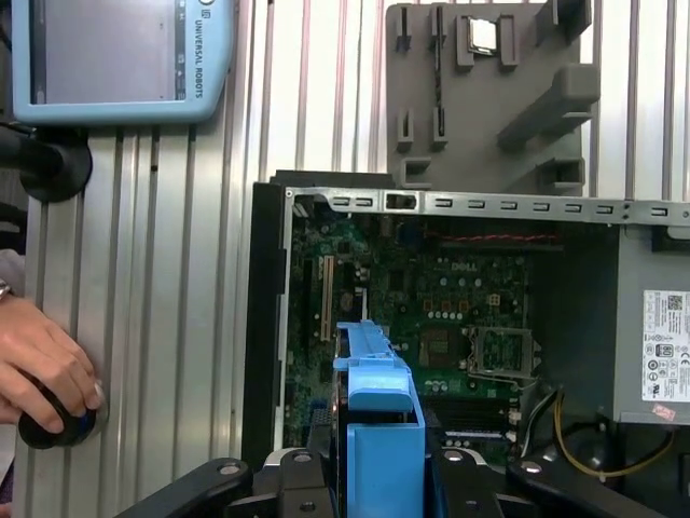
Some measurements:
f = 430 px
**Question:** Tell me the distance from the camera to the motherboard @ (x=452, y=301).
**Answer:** 43.8 centimeters

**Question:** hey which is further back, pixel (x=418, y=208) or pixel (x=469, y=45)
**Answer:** pixel (x=469, y=45)

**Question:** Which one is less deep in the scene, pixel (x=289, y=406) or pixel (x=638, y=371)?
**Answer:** pixel (x=638, y=371)

